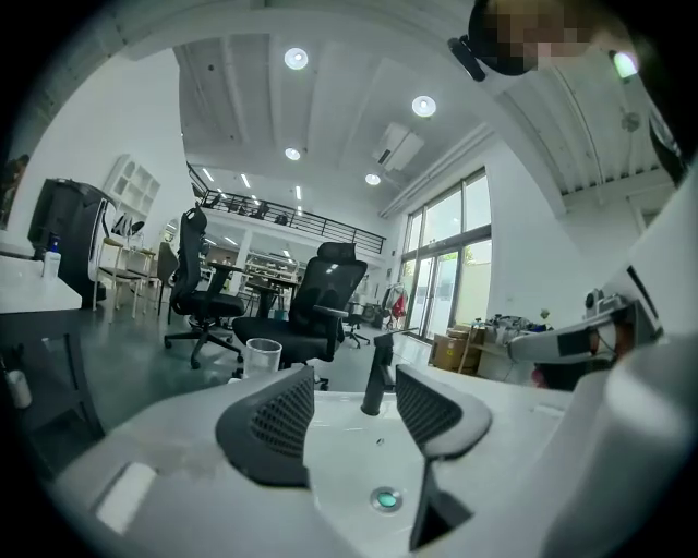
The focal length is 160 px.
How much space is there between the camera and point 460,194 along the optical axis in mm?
3360

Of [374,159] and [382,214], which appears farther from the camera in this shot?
[382,214]

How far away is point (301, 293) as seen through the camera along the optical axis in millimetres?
1183

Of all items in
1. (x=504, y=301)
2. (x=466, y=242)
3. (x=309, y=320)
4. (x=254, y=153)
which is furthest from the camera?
(x=254, y=153)

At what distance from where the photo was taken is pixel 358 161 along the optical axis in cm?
476.0

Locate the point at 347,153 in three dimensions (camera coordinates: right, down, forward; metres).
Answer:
(-0.227, -4.279, 4.494)

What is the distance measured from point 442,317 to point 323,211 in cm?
515.1

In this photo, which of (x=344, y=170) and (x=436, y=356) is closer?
(x=436, y=356)

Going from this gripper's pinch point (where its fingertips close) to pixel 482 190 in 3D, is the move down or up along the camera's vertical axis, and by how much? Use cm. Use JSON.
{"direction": "up", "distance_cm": 212.2}

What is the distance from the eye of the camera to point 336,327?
790 millimetres

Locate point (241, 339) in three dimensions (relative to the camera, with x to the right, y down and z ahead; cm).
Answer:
(-54.4, 26.6, 68.0)

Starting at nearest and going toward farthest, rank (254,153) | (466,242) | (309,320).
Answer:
(309,320)
(466,242)
(254,153)

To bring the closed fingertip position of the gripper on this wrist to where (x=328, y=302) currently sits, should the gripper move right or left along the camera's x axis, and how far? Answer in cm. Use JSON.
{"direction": "left", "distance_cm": 17.7}

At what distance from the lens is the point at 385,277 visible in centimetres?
563.9

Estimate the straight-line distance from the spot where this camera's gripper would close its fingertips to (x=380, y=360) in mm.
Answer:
228

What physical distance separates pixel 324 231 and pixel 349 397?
5887mm

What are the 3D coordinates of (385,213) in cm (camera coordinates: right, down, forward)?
(118.1, -271.3, 587.0)

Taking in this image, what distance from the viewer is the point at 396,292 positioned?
461.1cm

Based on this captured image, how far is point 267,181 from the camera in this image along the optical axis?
16.279 feet

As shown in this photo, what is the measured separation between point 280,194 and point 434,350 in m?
6.522

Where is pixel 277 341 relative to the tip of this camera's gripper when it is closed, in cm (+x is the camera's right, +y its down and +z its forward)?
(-33.9, 19.4, 53.9)

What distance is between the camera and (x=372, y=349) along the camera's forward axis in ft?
8.183

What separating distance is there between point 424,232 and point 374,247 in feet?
6.679

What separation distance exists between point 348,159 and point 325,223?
7.801 ft

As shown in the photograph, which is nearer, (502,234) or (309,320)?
(309,320)

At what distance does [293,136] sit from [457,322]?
22.867 ft

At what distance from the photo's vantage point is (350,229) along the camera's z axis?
19.412 feet
